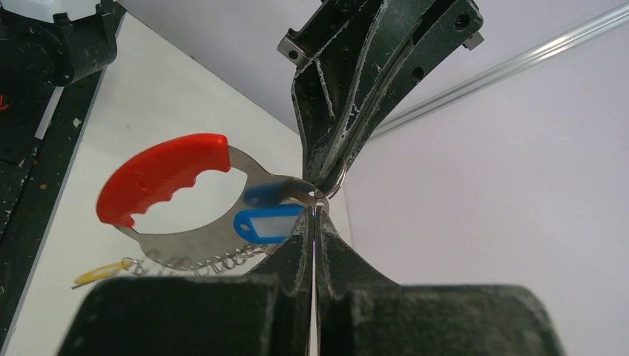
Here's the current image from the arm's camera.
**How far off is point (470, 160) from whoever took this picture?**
81.2 cm

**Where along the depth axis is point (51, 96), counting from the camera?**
40.0 cm

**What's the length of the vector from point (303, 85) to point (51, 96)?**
38.7 cm

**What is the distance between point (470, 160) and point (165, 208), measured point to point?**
70.8 cm

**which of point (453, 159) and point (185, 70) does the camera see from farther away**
point (453, 159)

